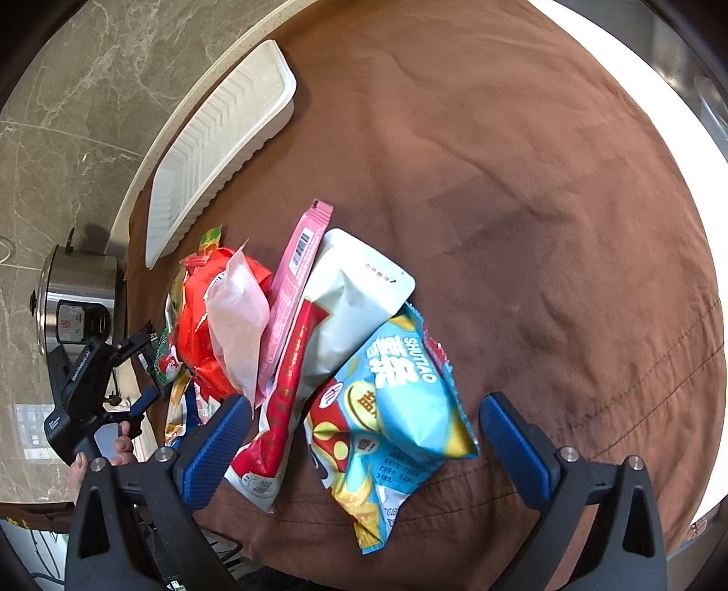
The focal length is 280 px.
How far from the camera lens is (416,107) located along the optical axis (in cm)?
13.7

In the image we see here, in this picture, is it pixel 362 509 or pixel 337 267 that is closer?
pixel 362 509

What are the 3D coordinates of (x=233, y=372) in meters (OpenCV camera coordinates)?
(-0.071, 0.032, 0.137)

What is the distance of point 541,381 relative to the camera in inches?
3.98

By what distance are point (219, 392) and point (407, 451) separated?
0.131 m

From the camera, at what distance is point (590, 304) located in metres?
0.092

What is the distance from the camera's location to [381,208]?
14.5 cm

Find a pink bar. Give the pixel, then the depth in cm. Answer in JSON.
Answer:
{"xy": [291, 291], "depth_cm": 13.6}

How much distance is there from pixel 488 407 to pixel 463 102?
0.166 m

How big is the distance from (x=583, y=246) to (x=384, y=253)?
101 mm

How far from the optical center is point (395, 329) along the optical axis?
0.375ft

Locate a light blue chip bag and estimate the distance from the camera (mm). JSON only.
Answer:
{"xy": [404, 400], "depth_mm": 81}

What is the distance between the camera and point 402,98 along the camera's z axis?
0.142m

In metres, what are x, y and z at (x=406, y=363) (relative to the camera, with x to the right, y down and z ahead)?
(0.014, 0.017, 0.093)

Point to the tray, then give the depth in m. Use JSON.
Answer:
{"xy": [218, 150], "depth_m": 0.250}

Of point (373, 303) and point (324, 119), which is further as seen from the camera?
point (324, 119)

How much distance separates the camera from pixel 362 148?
0.506ft

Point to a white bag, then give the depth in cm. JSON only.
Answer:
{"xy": [350, 304], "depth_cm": 12.6}

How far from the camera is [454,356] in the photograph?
0.121 m

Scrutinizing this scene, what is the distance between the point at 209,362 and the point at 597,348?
8.14 inches

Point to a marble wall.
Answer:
(68, 113)
